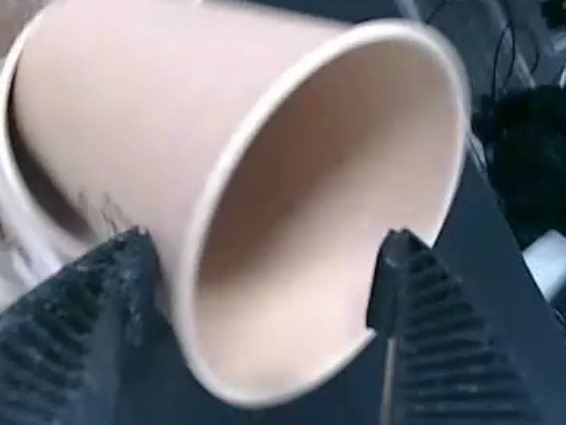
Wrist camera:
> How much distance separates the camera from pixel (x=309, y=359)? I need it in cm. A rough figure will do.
18
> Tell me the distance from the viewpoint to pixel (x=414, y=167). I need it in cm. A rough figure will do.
19
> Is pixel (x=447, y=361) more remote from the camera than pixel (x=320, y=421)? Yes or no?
No
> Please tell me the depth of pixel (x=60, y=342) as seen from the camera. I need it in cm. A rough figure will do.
10
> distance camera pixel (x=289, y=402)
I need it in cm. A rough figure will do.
37
